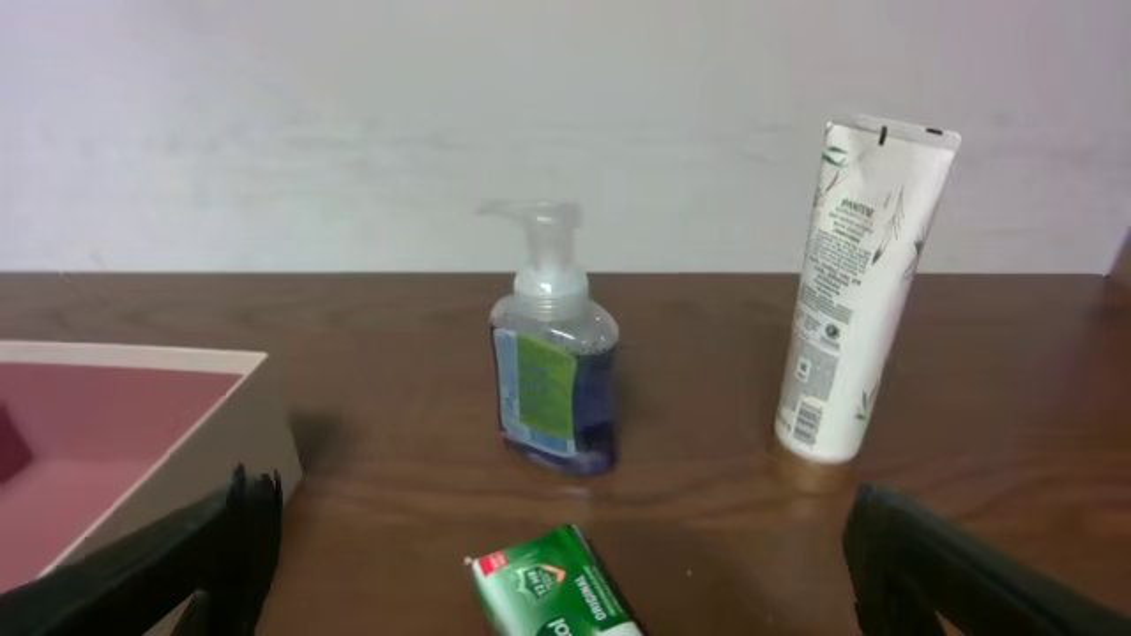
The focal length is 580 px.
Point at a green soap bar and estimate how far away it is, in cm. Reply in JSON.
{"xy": [548, 594], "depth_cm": 24.9}
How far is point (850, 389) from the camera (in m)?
0.298
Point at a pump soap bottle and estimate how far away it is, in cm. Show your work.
Pixel: (555, 334)
Opposite edges: (493, 342), (617, 333)
Apparent span = sqrt((617 - 493)^2 + (342 - 333)^2) = 124 px
Actual span ≈ 7.1 cm
Depth = focal length * actual span / apparent span = 580 * 7.1 / 124 = 33.2 cm
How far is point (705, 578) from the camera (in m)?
0.289
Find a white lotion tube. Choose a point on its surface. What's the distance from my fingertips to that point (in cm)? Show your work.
Where the fingertips would meet: pixel (559, 526), depth ≈ 9.5 cm
White lotion tube: pixel (886, 158), depth ≈ 25.5 cm
Forward = object depth - fingertip depth = 25.5 - 9.5 = 16.0 cm
Right of the fingertips ≈ 14.6 cm
Down from the fingertips ≈ -10.5 cm
Distance = sqrt(forward^2 + right^2 + down^2) = sqrt(16.0^2 + 14.6^2 + (-10.5)^2) = 24.1 cm
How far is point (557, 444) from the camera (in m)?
0.347
